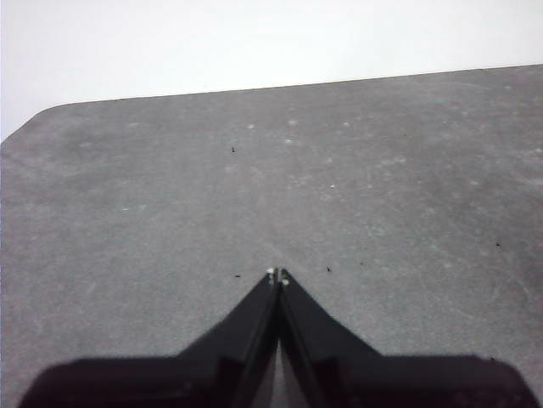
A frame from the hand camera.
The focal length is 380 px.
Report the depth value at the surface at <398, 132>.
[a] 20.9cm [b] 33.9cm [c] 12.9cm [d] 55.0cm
d

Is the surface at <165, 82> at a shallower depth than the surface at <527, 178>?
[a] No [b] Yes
a

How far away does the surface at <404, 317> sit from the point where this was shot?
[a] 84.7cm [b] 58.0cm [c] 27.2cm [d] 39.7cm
c

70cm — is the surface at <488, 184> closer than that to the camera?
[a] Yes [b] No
a

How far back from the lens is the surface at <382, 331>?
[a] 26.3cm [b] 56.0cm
a

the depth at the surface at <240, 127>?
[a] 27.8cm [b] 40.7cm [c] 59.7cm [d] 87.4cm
c

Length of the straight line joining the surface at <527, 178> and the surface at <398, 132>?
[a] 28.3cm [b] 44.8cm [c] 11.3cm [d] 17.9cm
d

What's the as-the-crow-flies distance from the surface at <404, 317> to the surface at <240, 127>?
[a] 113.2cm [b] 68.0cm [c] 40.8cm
c

